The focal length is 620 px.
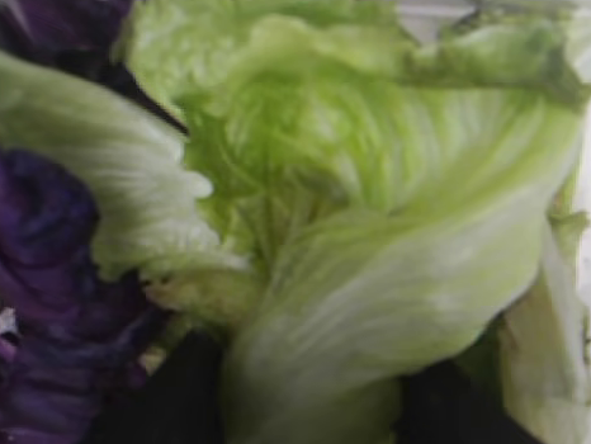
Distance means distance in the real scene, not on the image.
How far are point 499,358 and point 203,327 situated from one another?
5.3 centimetres

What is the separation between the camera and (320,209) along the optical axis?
98mm

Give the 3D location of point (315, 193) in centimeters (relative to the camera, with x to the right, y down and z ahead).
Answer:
(0.3, -0.5, 9.7)

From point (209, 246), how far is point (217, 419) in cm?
2.9

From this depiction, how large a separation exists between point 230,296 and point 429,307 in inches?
1.42

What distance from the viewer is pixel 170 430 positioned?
3.27 inches

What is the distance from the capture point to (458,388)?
3.62 inches

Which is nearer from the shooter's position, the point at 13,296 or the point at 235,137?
the point at 235,137

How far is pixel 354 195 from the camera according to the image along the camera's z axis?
0.095m

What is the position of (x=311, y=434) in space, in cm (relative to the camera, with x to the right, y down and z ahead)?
(0.3, 3.4, 10.1)

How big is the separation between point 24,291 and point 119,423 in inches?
1.82

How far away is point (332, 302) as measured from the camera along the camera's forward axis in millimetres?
92

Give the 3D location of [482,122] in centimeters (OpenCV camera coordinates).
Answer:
(2.8, -1.5, 9.2)

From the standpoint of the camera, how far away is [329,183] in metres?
0.096

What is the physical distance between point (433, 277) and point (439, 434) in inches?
0.85

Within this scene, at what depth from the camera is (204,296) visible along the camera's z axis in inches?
4.33

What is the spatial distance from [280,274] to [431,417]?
0.031 metres

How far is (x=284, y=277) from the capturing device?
0.316 feet

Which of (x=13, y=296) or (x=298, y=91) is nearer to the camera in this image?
(x=298, y=91)

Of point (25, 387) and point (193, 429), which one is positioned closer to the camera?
point (193, 429)

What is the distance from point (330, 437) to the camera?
101mm
